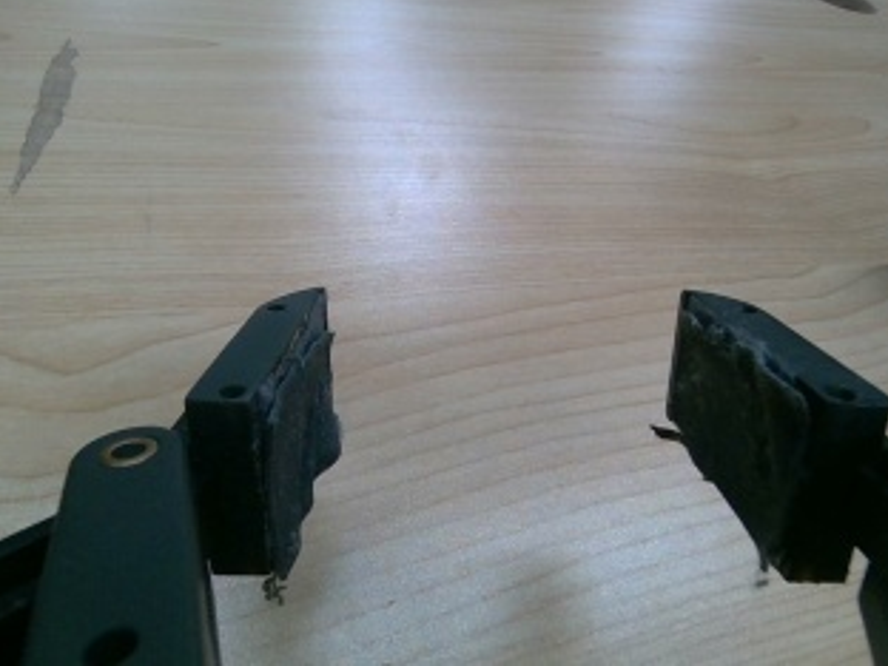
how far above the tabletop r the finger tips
1.4 inches
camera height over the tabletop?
4.6 inches
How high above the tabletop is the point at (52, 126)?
0.0 inches
